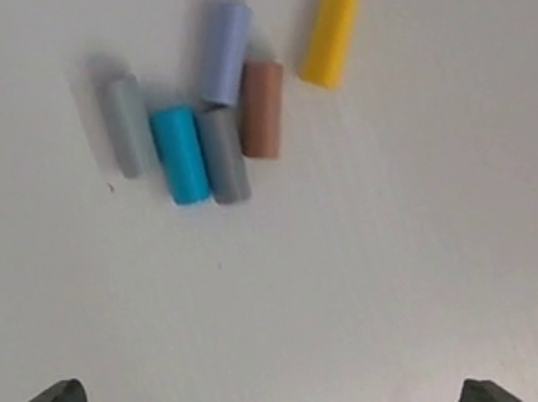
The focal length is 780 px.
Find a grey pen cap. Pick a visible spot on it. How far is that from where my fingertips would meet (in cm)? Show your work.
Where the fingertips would meet: pixel (276, 396), depth ≈ 14.9 cm
Grey pen cap: pixel (220, 120), depth ≈ 24.1 cm
Forward = object depth − fingertip depth = 24.1 − 14.9 = 9.2 cm
Right of the fingertips ≈ -1.9 cm
Down from the fingertips ≈ -7.5 cm
Straight-line distance = √(forward² + right² + down²) = √(9.2² + (-1.9)² + (-7.5)²) = 12.0 cm
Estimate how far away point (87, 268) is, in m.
0.255
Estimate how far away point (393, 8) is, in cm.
25.5
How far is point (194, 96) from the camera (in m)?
0.248
